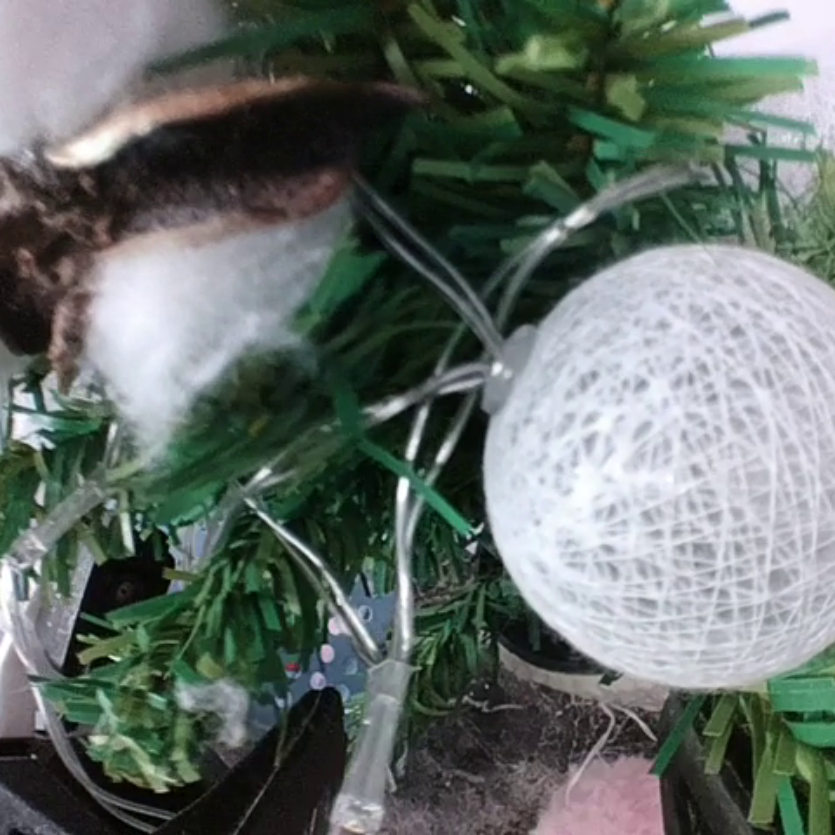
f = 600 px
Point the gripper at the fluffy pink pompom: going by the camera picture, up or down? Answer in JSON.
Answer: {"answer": "down"}
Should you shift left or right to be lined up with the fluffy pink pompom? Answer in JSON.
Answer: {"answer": "right"}
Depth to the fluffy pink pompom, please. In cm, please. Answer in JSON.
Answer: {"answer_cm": 18}
